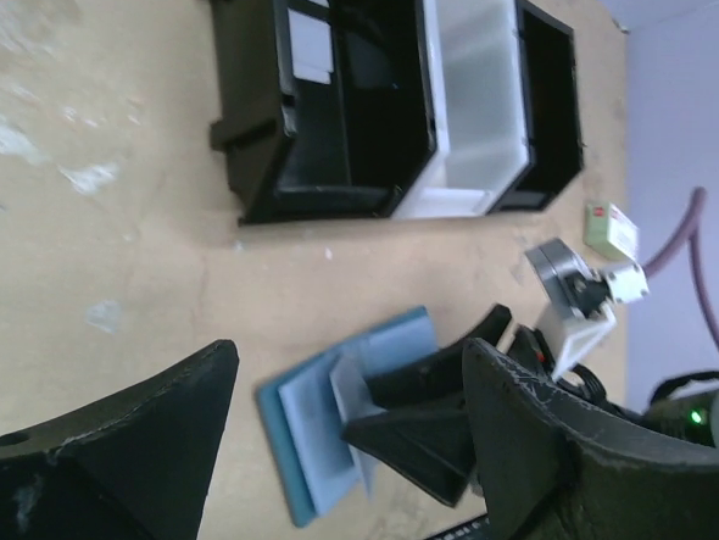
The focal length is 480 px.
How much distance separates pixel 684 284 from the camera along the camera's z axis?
0.72 meters

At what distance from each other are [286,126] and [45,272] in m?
0.13

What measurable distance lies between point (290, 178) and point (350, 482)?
0.715 feet

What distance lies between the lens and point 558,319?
274mm

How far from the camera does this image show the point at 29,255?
22.3cm

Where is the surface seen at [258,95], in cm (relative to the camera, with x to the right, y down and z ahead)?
(-5.1, -8.8, 24.1)

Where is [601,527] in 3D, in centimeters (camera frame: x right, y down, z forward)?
(3.1, 3.3, 6.0)

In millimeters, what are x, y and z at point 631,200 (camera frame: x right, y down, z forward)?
(467, -119, 793)

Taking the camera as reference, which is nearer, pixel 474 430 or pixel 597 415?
pixel 597 415

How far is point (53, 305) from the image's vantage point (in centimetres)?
22.9

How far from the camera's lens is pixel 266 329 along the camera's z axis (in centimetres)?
30.7

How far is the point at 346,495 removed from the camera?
349 mm

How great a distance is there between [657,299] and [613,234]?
201mm

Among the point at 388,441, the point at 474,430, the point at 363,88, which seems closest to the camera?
the point at 474,430

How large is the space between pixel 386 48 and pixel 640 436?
0.31 metres

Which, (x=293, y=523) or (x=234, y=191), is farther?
(x=293, y=523)

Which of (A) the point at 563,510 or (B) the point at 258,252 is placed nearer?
(A) the point at 563,510

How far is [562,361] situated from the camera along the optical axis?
270mm

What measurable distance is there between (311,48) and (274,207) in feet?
0.45

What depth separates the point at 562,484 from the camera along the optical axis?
0.07 m

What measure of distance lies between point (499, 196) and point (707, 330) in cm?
52.7

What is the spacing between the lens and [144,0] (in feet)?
0.86

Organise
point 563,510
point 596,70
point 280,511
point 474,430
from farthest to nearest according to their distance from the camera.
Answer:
point 596,70
point 280,511
point 474,430
point 563,510
